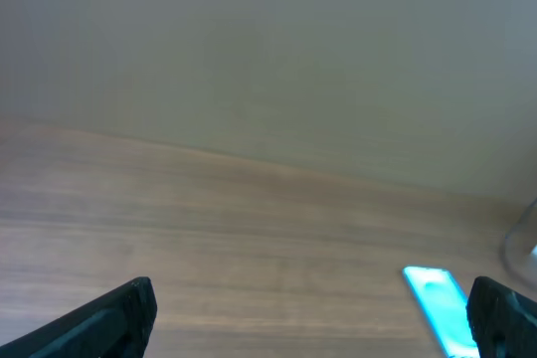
Measured along the approach axis, the fingertips are short of the phone near (441, 297) by 21.9 cm.
To be in line with the phone near (441, 297), the fingertips should slide 15.5 cm to the right.
For the arm to point straight at the phone near (441, 297), its up/down shift in the gripper's own frame is 23.0 cm down.
